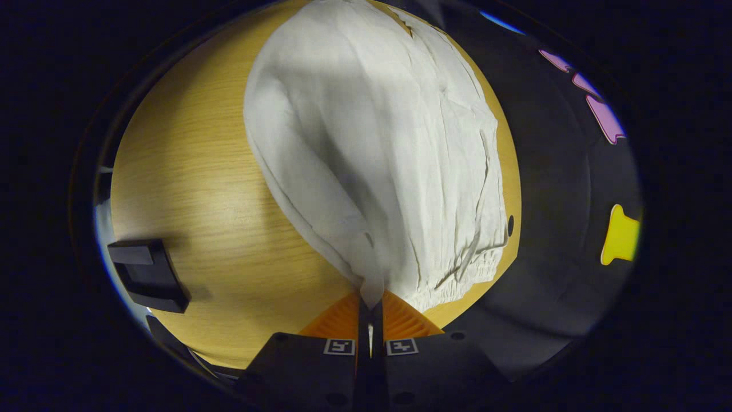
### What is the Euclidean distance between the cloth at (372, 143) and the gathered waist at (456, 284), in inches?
7.6

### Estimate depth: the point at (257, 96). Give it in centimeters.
9.1

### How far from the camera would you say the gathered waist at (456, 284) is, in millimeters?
181

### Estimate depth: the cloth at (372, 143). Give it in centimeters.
13.5

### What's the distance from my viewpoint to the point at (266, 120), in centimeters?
9.8

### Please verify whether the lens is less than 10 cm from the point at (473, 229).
no

